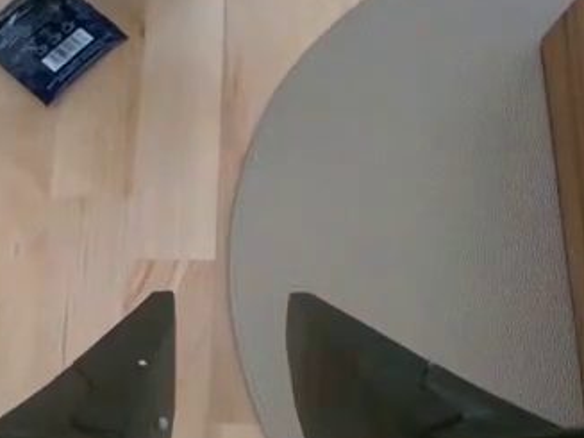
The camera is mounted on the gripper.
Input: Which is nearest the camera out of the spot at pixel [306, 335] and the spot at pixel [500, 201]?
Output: the spot at pixel [306, 335]
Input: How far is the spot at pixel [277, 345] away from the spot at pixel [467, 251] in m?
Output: roughly 0.105 metres
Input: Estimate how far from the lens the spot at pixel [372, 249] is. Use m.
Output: roughly 0.303 metres
